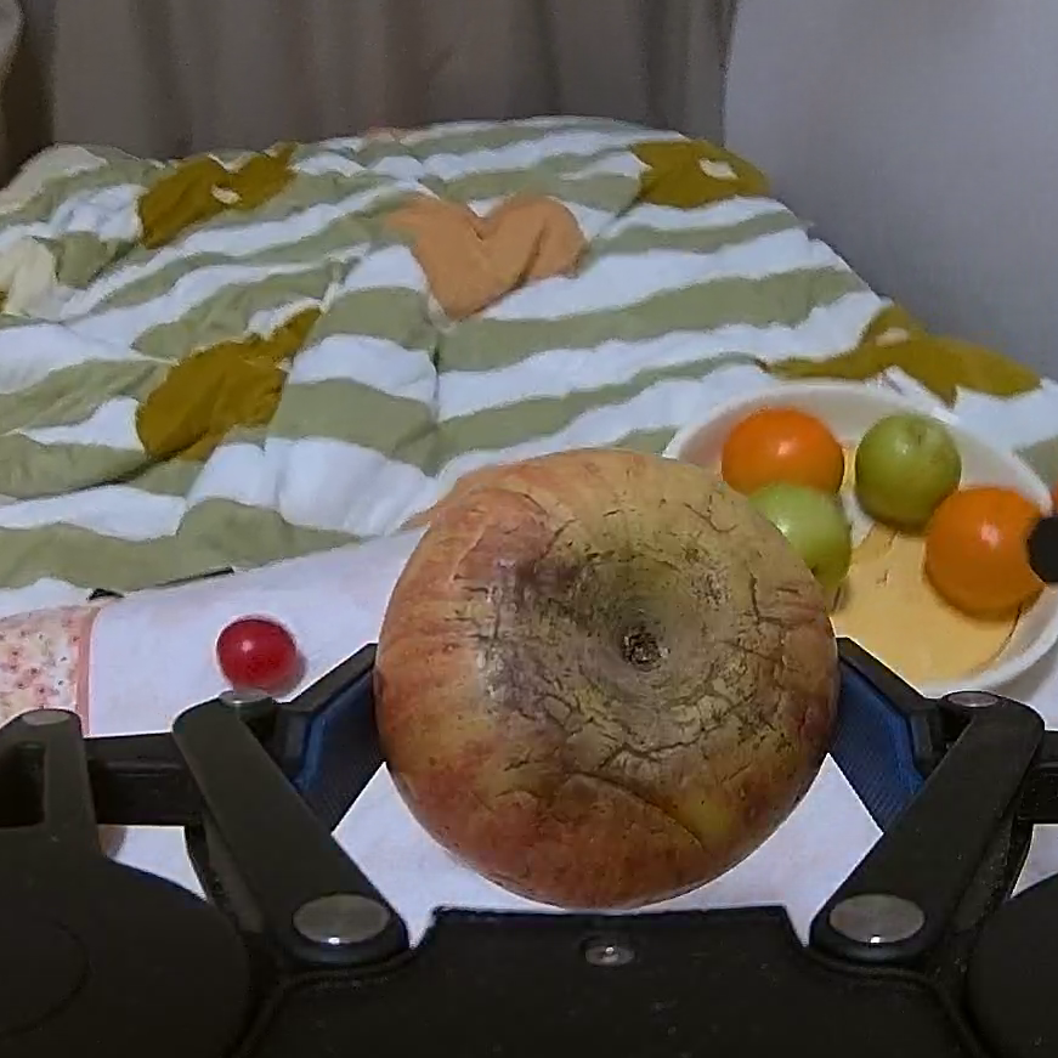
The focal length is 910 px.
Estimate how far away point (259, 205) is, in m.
1.07
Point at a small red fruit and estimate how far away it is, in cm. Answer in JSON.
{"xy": [258, 656], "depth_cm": 33.4}
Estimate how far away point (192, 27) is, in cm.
117.0
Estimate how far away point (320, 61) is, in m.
1.28
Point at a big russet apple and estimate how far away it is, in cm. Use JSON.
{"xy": [606, 678], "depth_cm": 11.1}
